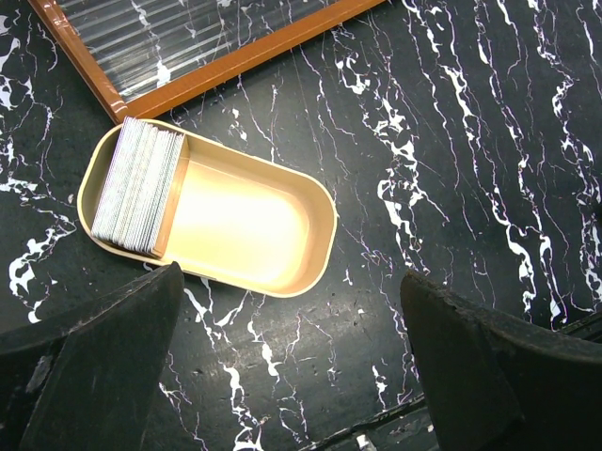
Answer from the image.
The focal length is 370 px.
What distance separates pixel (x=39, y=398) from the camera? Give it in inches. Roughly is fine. Approximately 3 inches
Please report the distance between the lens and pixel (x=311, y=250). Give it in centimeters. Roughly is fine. Approximately 33 centimeters
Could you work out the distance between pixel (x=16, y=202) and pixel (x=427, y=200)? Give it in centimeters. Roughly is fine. Approximately 37 centimeters
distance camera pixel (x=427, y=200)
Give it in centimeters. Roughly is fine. Approximately 39 centimeters
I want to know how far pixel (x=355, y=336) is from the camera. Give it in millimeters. Approximately 345 millimeters
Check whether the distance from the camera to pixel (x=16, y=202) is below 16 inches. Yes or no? Yes
